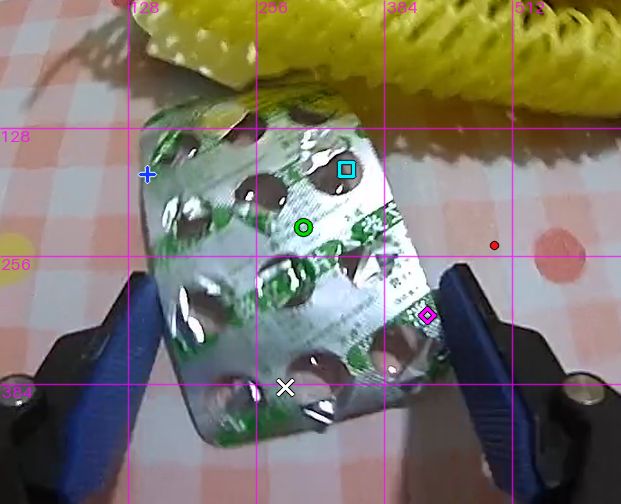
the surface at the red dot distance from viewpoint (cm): 13
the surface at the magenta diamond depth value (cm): 12
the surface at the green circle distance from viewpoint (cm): 12
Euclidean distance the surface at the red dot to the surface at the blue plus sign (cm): 9
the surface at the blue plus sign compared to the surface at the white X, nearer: surface at the white X
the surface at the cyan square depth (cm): 13
